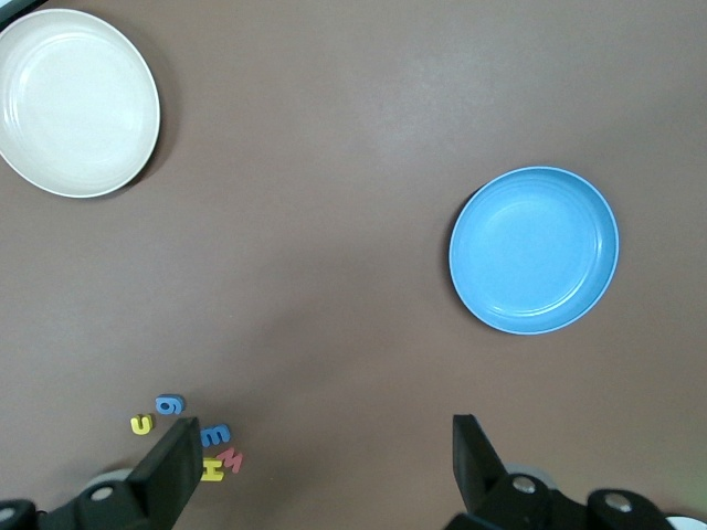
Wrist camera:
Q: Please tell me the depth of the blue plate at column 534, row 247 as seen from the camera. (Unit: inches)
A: 20.2
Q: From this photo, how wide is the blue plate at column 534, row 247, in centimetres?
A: 19.5
